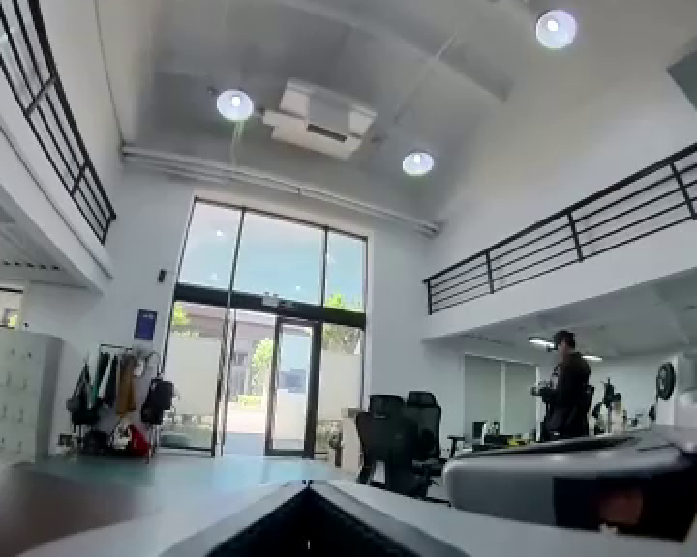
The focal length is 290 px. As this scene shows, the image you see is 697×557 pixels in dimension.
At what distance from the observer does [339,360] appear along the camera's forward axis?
17.248 feet

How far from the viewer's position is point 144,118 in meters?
4.283

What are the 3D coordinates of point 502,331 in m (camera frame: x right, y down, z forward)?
(2.935, 0.914, 5.265)

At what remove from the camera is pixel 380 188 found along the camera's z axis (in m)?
6.418

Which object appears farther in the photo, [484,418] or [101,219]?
[484,418]

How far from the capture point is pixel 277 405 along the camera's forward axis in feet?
14.818

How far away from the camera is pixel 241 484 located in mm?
2617

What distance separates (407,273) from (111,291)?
18.038ft

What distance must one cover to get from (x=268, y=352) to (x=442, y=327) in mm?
3317

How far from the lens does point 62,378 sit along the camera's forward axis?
2.817 metres

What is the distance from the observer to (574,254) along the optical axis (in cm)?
373.9

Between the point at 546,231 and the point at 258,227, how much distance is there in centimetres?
487.5

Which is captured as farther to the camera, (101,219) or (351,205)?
(351,205)

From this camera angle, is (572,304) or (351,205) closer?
(572,304)

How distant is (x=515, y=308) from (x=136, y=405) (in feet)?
18.924

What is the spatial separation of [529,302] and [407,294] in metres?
2.449

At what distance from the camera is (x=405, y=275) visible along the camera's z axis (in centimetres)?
623.8

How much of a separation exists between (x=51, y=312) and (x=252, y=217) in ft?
12.656

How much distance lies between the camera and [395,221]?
250.34 inches

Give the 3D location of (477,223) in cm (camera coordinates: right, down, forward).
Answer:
(239.5, -107.1, 543.0)

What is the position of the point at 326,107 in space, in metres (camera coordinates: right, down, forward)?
(-0.281, -2.653, 4.347)
